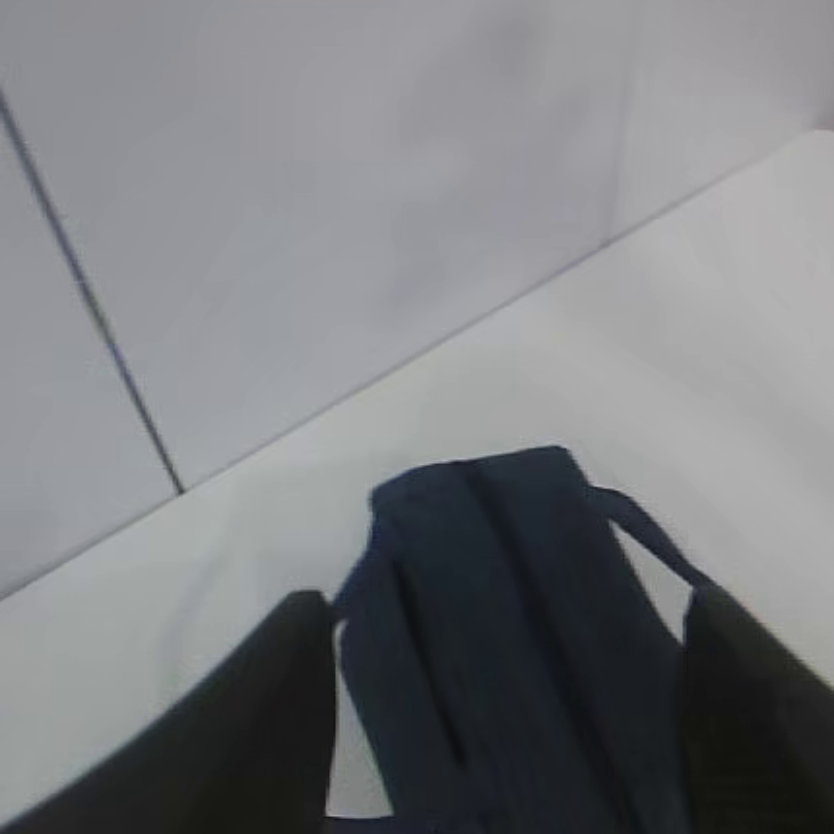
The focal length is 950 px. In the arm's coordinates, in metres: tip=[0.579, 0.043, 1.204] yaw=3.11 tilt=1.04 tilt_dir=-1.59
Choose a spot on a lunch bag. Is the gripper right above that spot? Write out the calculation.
Lunch bag: at (509, 670)
Going straight down, the gripper lands: below the image
Error right in the image ~ 0.002 m
Error up in the image ~ 0.107 m
Image right, in the arm's axes = (cos(yaw), sin(yaw)) = (cos(3.11), sin(3.11)) = (-1.000, 0.032)
Image up, in the arm's axes = (-sin(yaw), cos(yaw)) = (-0.032, -1.000)
Move = error right * image right + error up * image up = 0.002 * (-1.000, 0.032) + 0.107 * (-0.032, -1.000) = (-0.005, -0.107) m
New position = tip + move = (0.579, 0.043) + (-0.005, -0.107) = (0.574, -0.064) m
Length of the move = sqrt((-0.005)**2 + (-0.107)**2) = 0.107 m
Lined up (within 0.02 m)? 0.107 >= 0.02, so no
